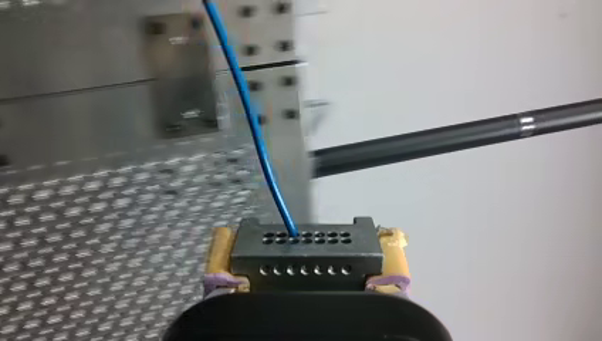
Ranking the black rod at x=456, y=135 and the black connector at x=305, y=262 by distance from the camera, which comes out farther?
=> black rod
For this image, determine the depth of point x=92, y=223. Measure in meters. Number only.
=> 0.383
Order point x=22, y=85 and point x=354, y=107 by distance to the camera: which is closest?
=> point x=22, y=85
